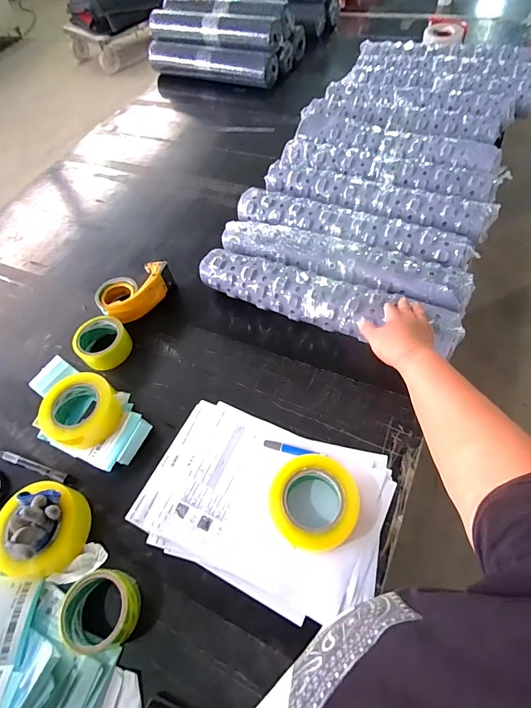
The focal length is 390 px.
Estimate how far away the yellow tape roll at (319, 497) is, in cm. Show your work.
Opposite edges: (313, 453), (313, 551)
Actual size ≈ 13.9 cm
Size in the image = 551 - 453 = 98 px
Distance from the camera = focal length · actual size / size in the image = 390 · 13.9 / 98 = 55.3 cm
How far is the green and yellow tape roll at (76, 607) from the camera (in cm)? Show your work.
Opposite edges: (100, 568), (99, 652)
Actual size ≈ 11.0 cm
Size in the image = √((100 - 99)² + (652 - 568)²) = 84 px
Distance from the camera = focal length · actual size / size in the image = 390 · 11.0 / 84 = 51.1 cm
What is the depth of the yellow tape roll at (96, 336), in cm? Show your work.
Opposite edges: (85, 322), (119, 365)
Actual size ≈ 10.8 cm
Size in the image = √((119 - 85)² + (365 - 322)²) = 55 px
Distance from the camera = focal length · actual size / size in the image = 390 · 10.8 / 55 = 76.6 cm
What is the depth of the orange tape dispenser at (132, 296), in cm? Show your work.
Opposite edges: (100, 310), (173, 278)
Actual size ≈ 16.7 cm
Size in the image = √((173 - 100)² + (310 - 278)²) = 80 px
Distance from the camera = focal length · actual size / size in the image = 390 · 16.7 / 80 = 81.4 cm
